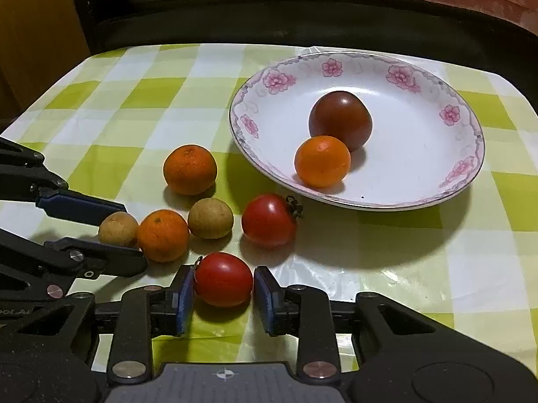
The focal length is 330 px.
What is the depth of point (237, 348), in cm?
14.4
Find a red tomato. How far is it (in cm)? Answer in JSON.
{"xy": [223, 281], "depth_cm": 13.7}
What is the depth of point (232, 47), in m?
0.339
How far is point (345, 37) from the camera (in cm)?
32.5
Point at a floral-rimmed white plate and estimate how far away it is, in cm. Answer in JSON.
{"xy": [423, 152], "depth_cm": 19.8}
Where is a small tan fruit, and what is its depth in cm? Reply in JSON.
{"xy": [211, 219], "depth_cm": 17.8}
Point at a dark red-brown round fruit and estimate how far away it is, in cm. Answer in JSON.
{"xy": [340, 116], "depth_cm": 18.9}
